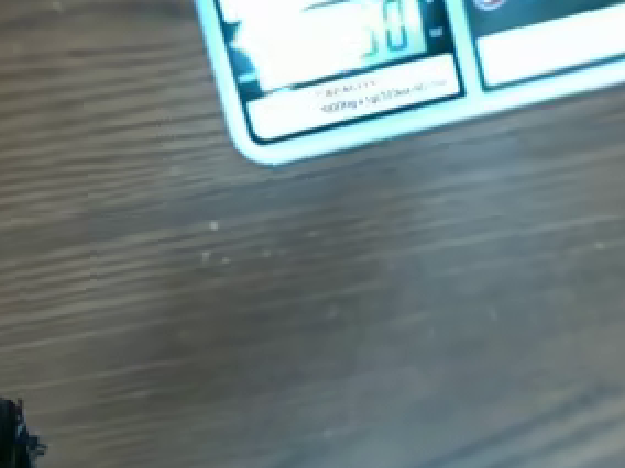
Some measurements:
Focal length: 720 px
Please tell me the depth of the spot at pixel (x=623, y=220) as seen from the camera. Reply in plain English.
Relative to the camera, the spot at pixel (x=623, y=220) sits at a depth of 9.1 in.

What's the camera's distance to the spot at pixel (x=14, y=51)? Reply in plain English.
From where the picture was taken, the spot at pixel (x=14, y=51) is about 9.5 in away.

What's the depth to the spot at pixel (x=494, y=49)? Reply in plain English.
The spot at pixel (x=494, y=49) lies at roughly 8.4 in from the camera.

